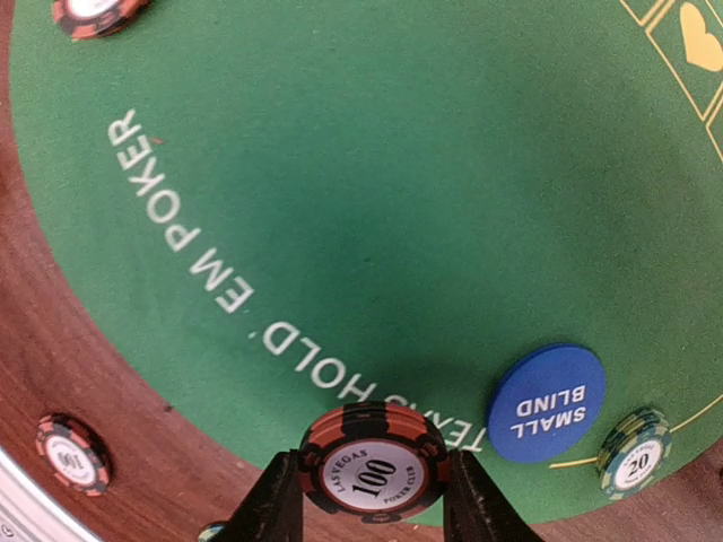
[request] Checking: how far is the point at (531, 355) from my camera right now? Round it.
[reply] 12 centimeters.
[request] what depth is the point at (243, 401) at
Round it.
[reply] 12 centimeters.
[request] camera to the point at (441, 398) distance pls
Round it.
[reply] 12 centimeters.
